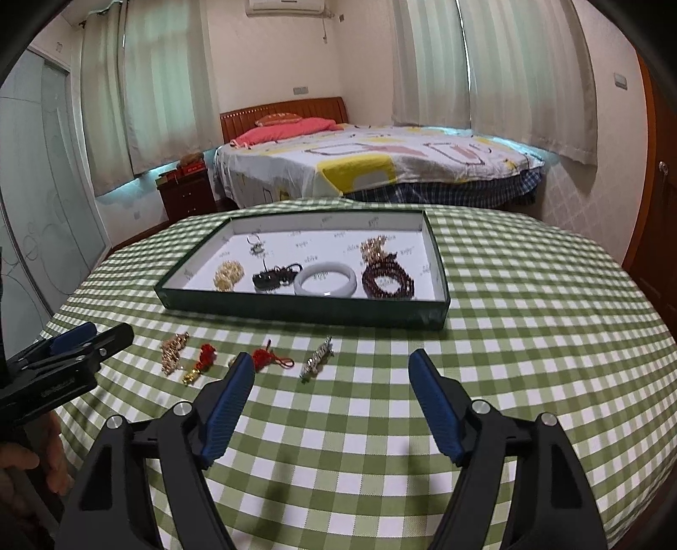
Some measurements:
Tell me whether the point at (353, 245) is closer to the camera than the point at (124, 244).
yes

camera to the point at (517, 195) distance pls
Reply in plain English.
Roughly 40.5 in from the viewpoint.

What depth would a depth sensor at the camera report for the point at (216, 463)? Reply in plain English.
Around 5.5 in.

